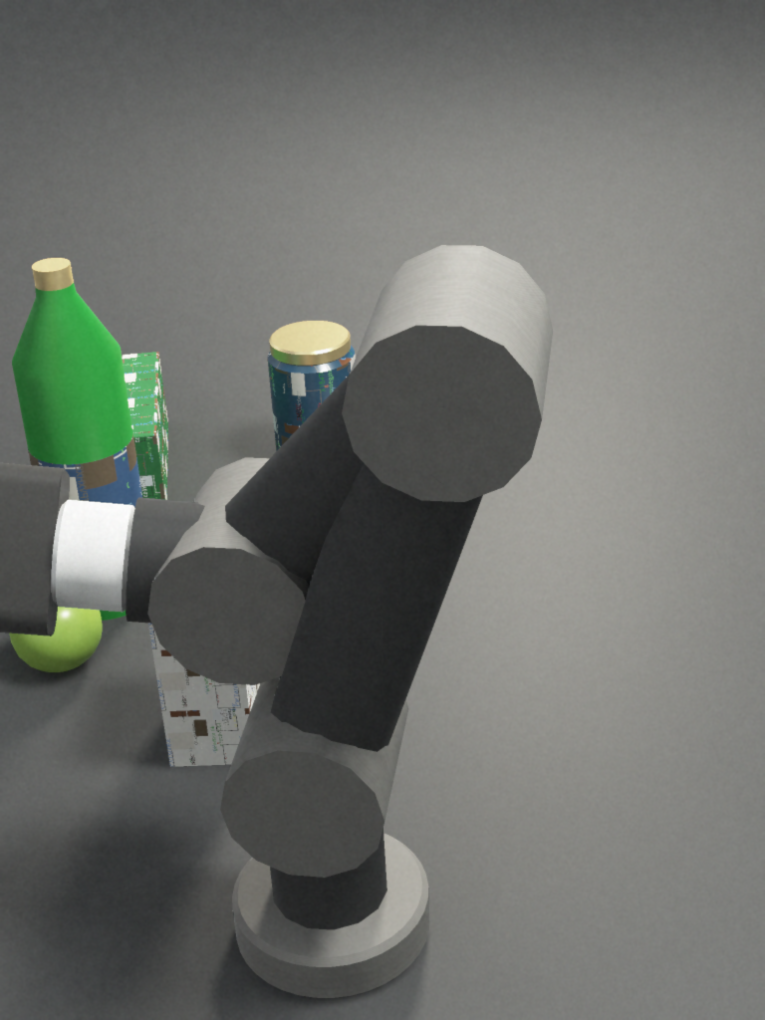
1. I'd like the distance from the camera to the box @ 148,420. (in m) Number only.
1.45
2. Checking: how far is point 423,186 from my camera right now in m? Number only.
2.28
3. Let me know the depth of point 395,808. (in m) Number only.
1.08
